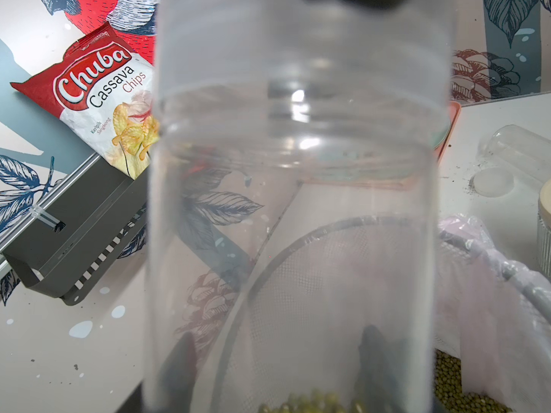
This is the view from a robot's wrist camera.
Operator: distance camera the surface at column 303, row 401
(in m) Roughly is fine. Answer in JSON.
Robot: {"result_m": 0.06}
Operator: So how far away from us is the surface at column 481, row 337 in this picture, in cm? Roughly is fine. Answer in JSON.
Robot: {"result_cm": 20}
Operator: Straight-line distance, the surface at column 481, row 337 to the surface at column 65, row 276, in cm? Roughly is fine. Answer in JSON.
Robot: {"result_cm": 44}
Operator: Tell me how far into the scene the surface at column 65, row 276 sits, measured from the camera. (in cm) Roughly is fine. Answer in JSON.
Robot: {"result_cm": 32}
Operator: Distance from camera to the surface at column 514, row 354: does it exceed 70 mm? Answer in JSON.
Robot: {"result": true}
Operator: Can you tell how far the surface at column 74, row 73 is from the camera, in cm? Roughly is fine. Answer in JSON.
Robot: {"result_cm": 39}
